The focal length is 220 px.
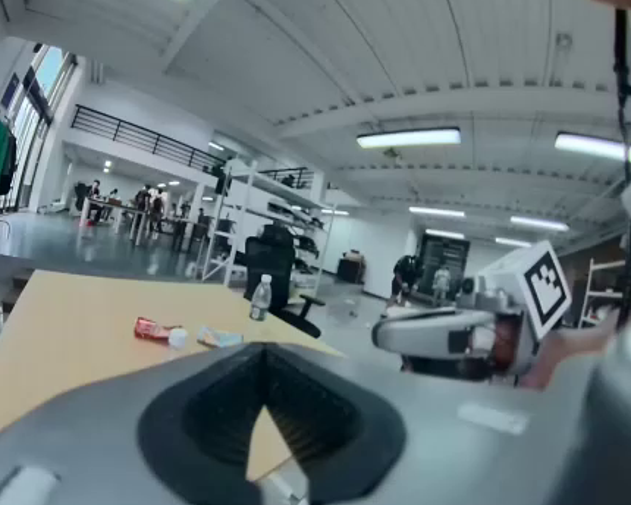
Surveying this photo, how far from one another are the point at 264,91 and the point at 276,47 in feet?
2.555

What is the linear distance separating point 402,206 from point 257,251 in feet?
15.344

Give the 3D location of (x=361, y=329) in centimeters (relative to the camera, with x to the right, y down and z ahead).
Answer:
(74.9, 120.2, 348.7)

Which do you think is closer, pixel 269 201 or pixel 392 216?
pixel 269 201

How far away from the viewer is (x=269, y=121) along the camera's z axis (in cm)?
299.2

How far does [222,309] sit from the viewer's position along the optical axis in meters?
0.898

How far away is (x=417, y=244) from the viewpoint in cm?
581.6

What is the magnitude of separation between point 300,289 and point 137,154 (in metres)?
4.799

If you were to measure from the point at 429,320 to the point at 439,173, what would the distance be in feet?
13.569

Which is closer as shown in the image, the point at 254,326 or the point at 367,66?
the point at 254,326

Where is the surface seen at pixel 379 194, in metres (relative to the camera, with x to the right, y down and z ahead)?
(1.637, -1.430, 5.564)

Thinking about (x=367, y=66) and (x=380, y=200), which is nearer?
(x=367, y=66)

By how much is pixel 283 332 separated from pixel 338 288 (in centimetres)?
470.7

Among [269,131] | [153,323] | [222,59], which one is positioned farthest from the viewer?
[269,131]

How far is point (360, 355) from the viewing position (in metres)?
2.579

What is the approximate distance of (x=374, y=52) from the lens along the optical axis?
1.513m

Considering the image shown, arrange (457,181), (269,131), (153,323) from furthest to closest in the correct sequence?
1. (457,181)
2. (269,131)
3. (153,323)

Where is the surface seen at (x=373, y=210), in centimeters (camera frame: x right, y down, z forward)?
(151.4, -106.0, 576.6)

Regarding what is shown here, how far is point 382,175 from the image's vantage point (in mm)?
4111

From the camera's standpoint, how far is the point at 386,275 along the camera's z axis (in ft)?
18.886

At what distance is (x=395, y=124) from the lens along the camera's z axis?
8.523 feet

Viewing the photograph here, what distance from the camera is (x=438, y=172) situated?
11.628ft

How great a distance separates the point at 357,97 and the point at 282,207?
1.683 metres
